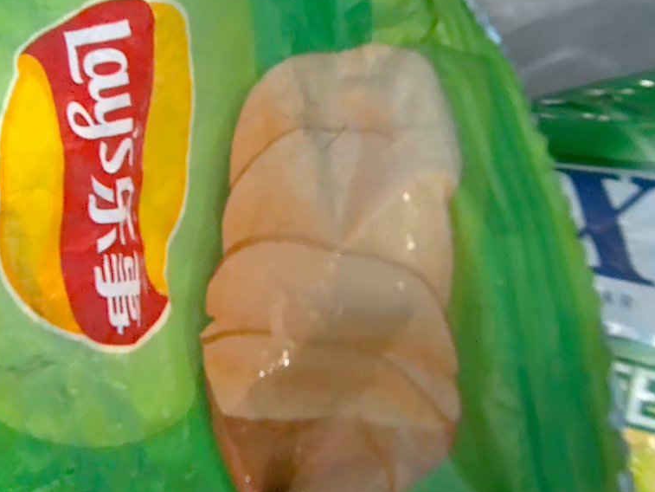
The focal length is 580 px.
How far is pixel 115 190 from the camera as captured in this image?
0.132m

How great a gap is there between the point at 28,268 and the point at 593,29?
0.144 m

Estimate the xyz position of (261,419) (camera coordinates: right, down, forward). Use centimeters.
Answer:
(-1.2, 2.7, 10.0)

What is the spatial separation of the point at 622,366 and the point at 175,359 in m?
0.088

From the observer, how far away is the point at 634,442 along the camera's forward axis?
121 millimetres

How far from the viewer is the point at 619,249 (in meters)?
0.119

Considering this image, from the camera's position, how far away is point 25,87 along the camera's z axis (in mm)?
140

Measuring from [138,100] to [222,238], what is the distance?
42mm

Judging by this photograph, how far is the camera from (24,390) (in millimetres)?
135

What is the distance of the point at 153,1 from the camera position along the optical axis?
0.433 feet

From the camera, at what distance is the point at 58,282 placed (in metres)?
0.135

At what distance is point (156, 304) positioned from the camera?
0.125 metres

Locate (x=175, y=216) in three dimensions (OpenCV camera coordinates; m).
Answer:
(-0.034, -0.006, 0.124)

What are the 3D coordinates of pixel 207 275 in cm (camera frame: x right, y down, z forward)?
(-2.5, 0.5, 11.6)

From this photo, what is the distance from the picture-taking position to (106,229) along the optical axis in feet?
0.434
